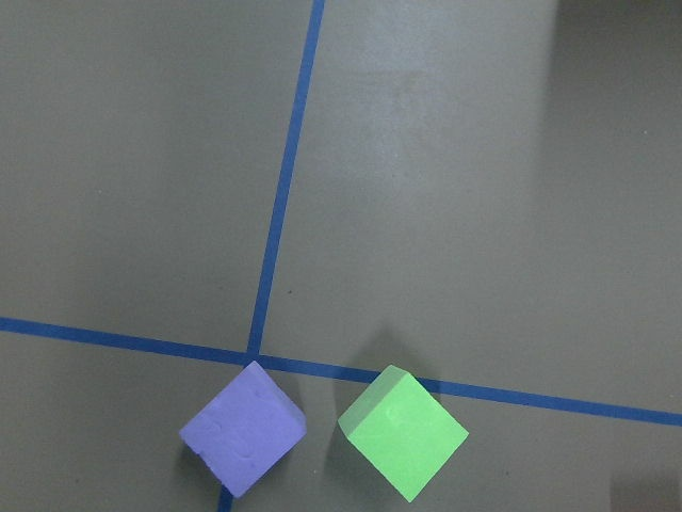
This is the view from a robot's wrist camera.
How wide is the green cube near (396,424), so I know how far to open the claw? roughly 7.6 cm
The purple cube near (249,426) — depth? Roughly 32.3 cm.
